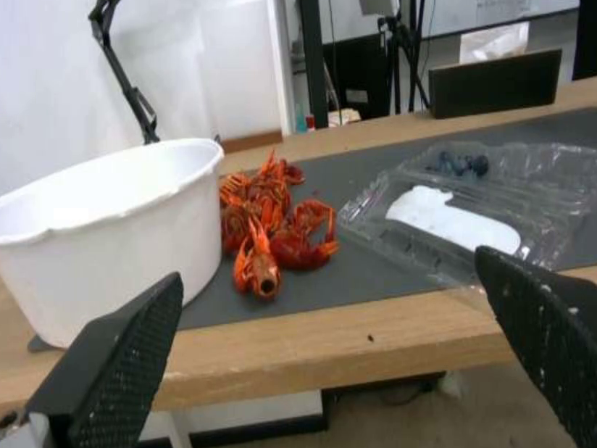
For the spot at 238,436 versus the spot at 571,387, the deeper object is the spot at 238,436.
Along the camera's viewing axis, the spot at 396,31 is 206.7 centimetres out.
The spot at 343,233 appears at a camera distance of 38.8 centimetres.
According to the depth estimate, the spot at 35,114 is 86.0 centimetres from the camera.
